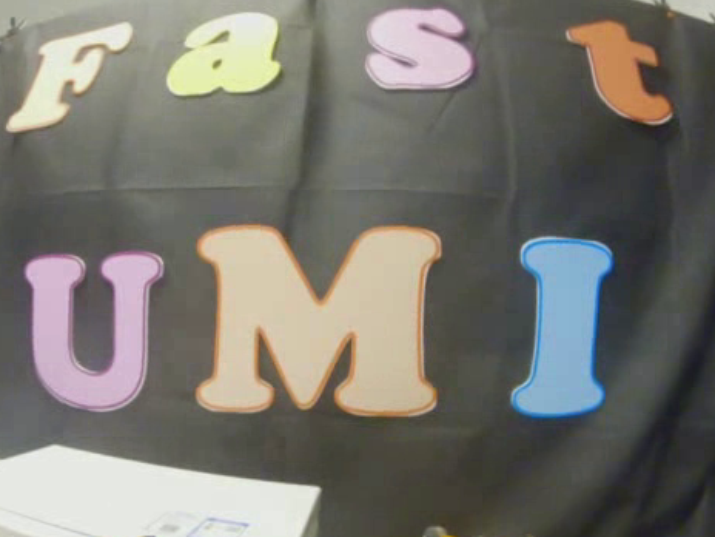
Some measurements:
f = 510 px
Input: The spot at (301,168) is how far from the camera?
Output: The depth is 76 centimeters.
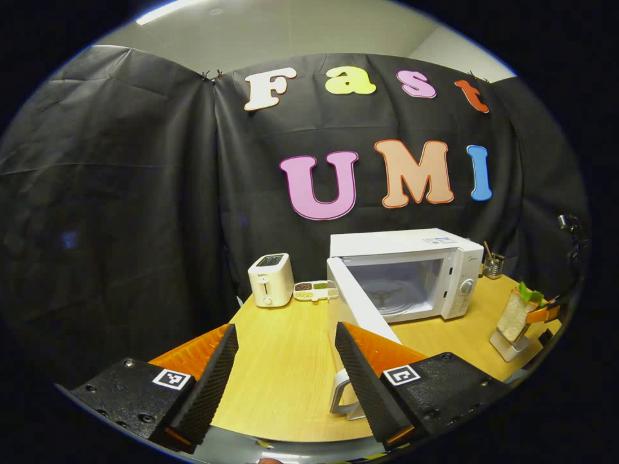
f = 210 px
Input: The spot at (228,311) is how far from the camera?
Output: The depth is 81 centimeters.
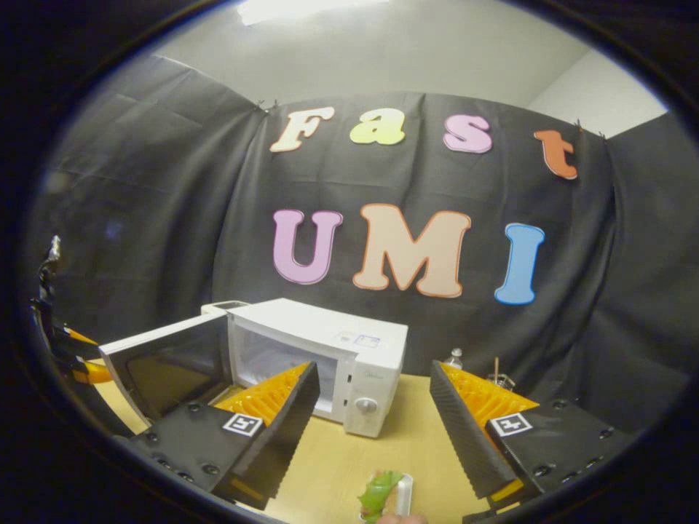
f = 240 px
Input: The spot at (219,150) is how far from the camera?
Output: The depth is 85 centimeters.
